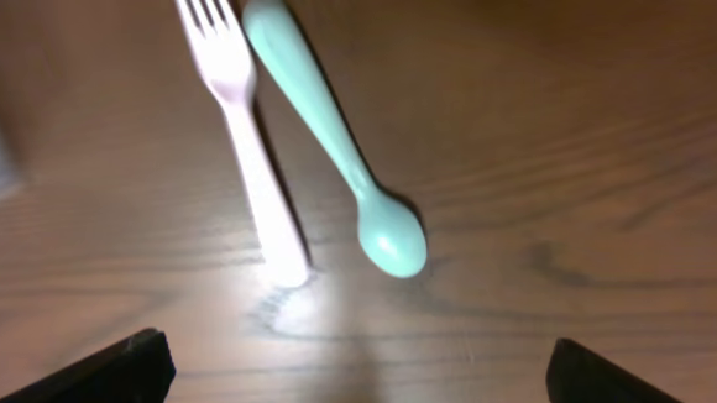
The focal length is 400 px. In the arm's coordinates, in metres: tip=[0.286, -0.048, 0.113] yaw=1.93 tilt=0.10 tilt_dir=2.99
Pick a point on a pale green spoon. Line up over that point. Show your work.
Pale green spoon: pixel (388, 226)
Going straight down, the gripper lands at: (343, 204)
Offset right in the image: about 0.025 m
Offset up in the image: about -0.010 m
Image right, in the arm's axes = (cos(yaw), sin(yaw)) = (cos(1.93), sin(1.93)) = (-0.352, 0.936)
Image up, in the arm's axes = (-sin(yaw), cos(yaw)) = (-0.936, -0.352)
Move = offset right * image right + offset up * image up = 0.025 * (-0.352, 0.936) + (-0.010) * (-0.936, -0.352) = (0.001, 0.027) m
Target = tip + move = (0.286, -0.048) + (0.001, 0.027) = (0.287, -0.021) m
Length of the move = sqrt(0.001^2 + 0.027^2) = 0.027 m
Lined up before the move (within 0.02 m)? 0.027 >= 0.02, so no
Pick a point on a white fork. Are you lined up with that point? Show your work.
White fork: pixel (215, 37)
Going straight down, the gripper lands at: (343, 204)
Offset right in the image: about -0.058 m
Offset up in the image: about 0.083 m
Image right, in the arm's axes = (cos(yaw), sin(yaw)) = (cos(1.93), sin(1.93)) = (-0.352, 0.936)
Image up, in the arm's axes = (-sin(yaw), cos(yaw)) = (-0.936, -0.352)
Move = offset right * image right + offset up * image up = -0.058 * (-0.352, 0.936) + 0.083 * (-0.936, -0.352) = (-0.057, -0.084) m
Target = tip + move = (0.286, -0.048) + (-0.057, -0.084) = (0.229, -0.132) m
Length of the move = sqrt((-0.057)^2 + (-0.084)^2) = 0.102 m
Lined up (within 0.02 m)? 0.102 >= 0.02, so no
